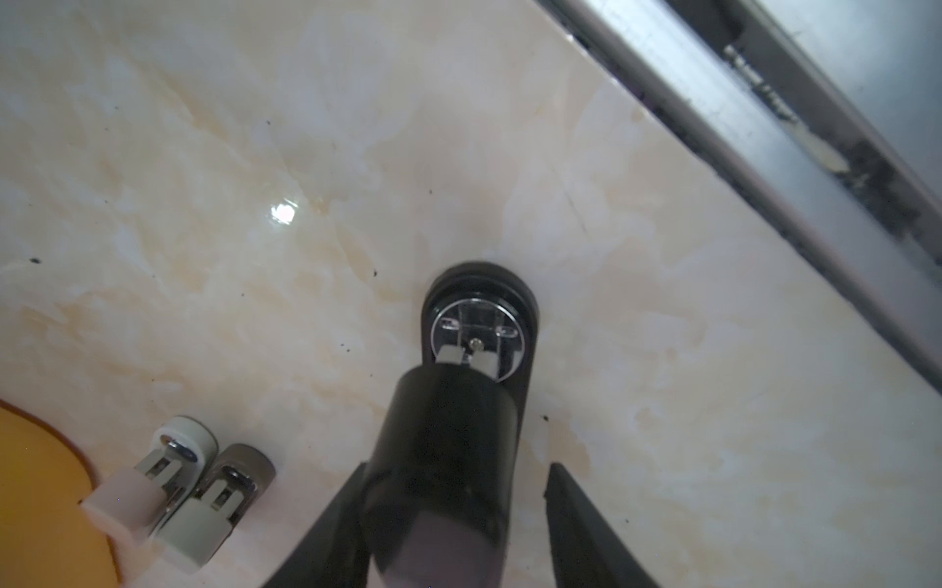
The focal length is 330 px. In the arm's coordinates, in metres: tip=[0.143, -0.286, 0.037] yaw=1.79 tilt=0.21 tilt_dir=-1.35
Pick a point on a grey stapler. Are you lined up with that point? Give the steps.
Grey stapler: pixel (213, 504)
Spot straight below the gripper: (474, 398)
Error right in the picture ≈ -0.105 m
Error up in the picture ≈ -0.049 m
Picture right, in the arm's axes = (cos(yaw), sin(yaw)) = (cos(1.79), sin(1.79)) = (-0.217, 0.976)
Picture up, in the arm's axes = (-sin(yaw), cos(yaw)) = (-0.976, -0.217)
Move = error right × picture right + error up × picture up = -0.105 × (-0.217, 0.976) + (-0.049) × (-0.976, -0.217) = (0.071, -0.092) m
New position = tip + move = (0.143, -0.286) + (0.071, -0.092) = (0.214, -0.378) m
Length of the move = √(0.071² + (-0.092)²) = 0.116 m
Lined up (within 0.02 m)? 0.116 ≥ 0.02, so no
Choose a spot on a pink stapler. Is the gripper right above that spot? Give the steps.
Pink stapler: pixel (152, 474)
Spot straight below the gripper: (474, 398)
Error right in the picture ≈ -0.135 m
Error up in the picture ≈ -0.042 m
Picture right, in the arm's axes = (cos(yaw), sin(yaw)) = (cos(1.79), sin(1.79)) = (-0.217, 0.976)
Picture up, in the arm's axes = (-sin(yaw), cos(yaw)) = (-0.976, -0.217)
Move = error right × picture right + error up × picture up = -0.135 × (-0.217, 0.976) + (-0.042) × (-0.976, -0.217) = (0.070, -0.123) m
New position = tip + move = (0.143, -0.286) + (0.070, -0.123) = (0.213, -0.409) m
Length of the move = √(0.070² + (-0.123)²) = 0.142 m
Lined up (within 0.02 m)? 0.142 ≥ 0.02, so no
